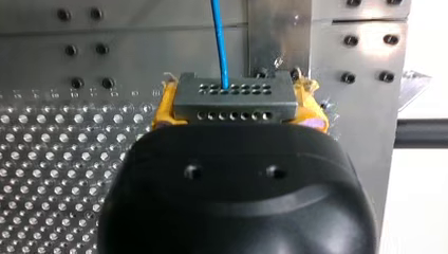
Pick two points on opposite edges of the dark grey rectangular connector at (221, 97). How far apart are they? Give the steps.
Actual size: about 4.7 cm
Endpoints: (175, 98), (295, 97)
Size in the image = sqrt((295 - 175)^2 + (98 - 97)^2) = 120 px
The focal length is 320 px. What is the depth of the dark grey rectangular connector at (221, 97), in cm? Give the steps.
Distance from the camera = focal length * actual size / size in the image = 320 * 4.7 / 120 = 12.5 cm
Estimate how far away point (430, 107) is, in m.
0.30
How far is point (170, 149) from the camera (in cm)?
8.5
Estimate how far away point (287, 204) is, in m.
0.07
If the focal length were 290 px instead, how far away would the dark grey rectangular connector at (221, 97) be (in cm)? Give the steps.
Distance from the camera = focal length * actual size / size in the image = 290 * 4.7 / 120 = 11.4 cm
